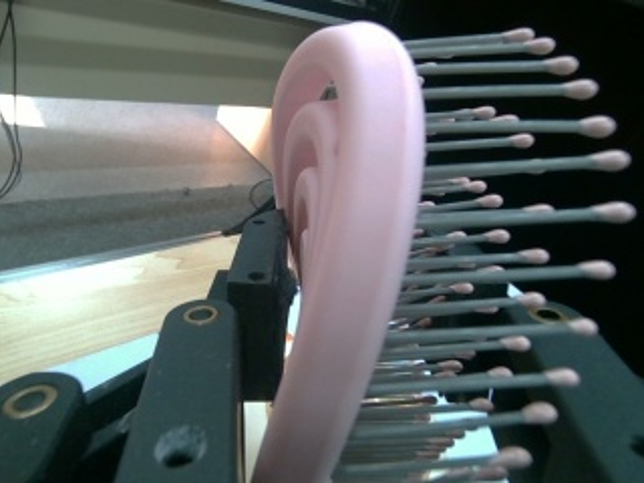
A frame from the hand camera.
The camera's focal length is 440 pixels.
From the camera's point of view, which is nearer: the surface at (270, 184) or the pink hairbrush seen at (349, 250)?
The pink hairbrush seen at (349, 250)
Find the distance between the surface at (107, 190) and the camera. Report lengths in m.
About 1.50 m
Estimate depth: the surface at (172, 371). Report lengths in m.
About 0.06 m
